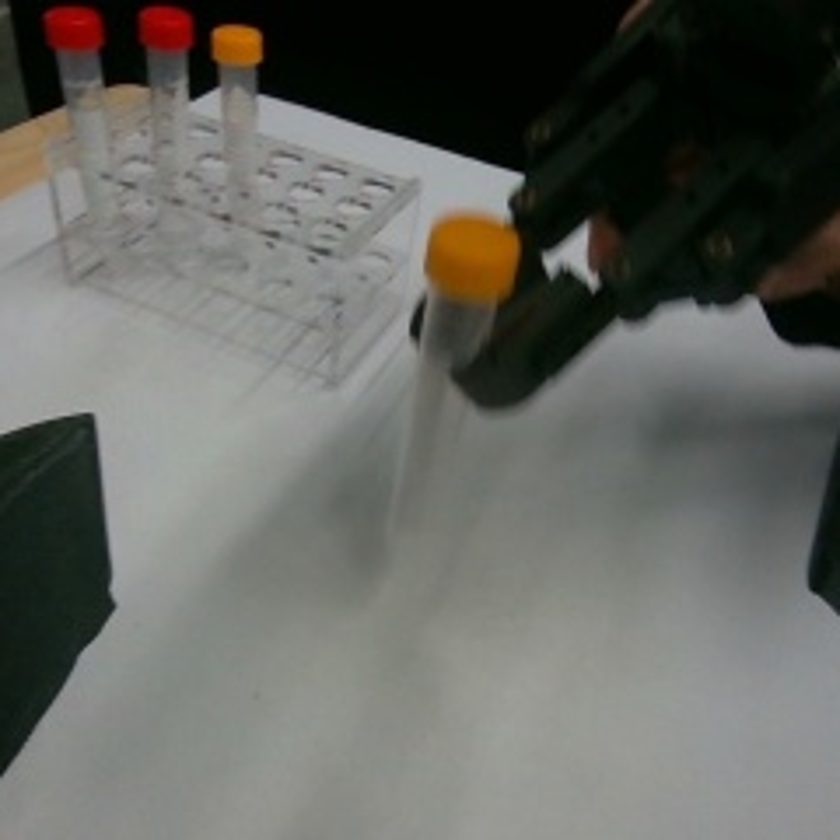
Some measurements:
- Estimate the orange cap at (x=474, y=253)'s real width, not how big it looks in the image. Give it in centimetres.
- about 2.1 centimeters
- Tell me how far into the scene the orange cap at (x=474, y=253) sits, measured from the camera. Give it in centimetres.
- about 17.0 centimeters
